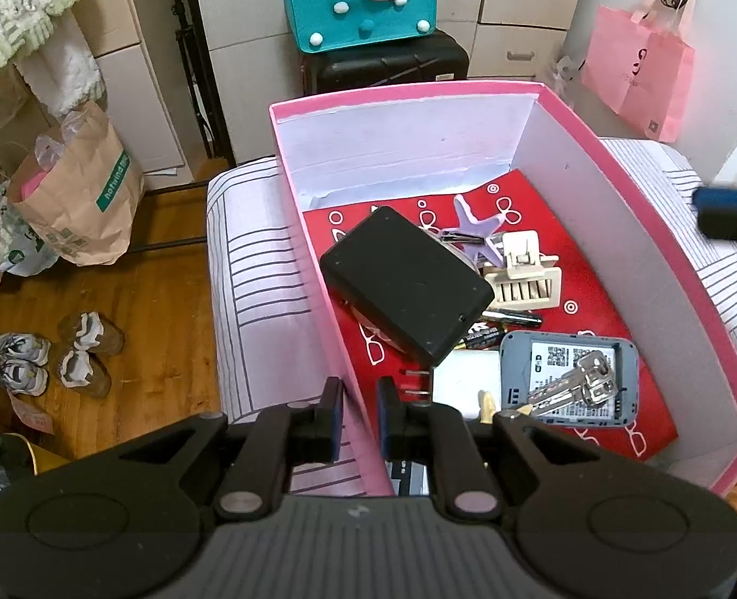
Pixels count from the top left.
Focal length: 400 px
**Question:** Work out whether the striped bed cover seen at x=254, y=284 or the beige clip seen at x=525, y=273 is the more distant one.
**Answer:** the striped bed cover

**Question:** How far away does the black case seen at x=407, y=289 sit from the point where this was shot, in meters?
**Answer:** 0.220 m

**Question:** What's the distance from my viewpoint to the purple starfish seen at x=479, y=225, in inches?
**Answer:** 9.6 in

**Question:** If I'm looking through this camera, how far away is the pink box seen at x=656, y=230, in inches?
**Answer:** 7.7 in

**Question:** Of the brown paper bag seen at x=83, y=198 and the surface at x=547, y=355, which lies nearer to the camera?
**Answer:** the surface at x=547, y=355

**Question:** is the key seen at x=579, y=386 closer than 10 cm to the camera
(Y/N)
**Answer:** N

